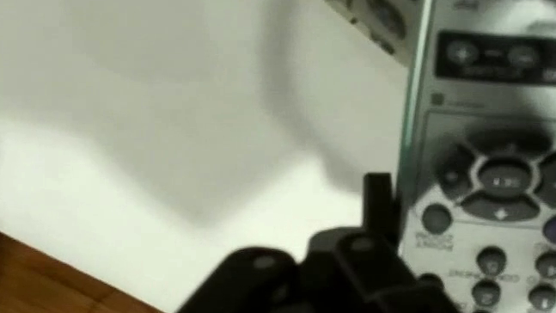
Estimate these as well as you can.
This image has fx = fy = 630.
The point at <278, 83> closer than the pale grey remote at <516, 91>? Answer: No.
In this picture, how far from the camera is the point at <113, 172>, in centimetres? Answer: Estimated at 33.3 cm.
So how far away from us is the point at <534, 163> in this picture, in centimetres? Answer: It's 13.1 cm away.
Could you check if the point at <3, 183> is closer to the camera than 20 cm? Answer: No.
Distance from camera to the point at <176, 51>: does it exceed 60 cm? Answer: No.
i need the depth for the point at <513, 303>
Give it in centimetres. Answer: It's 14.5 cm away.
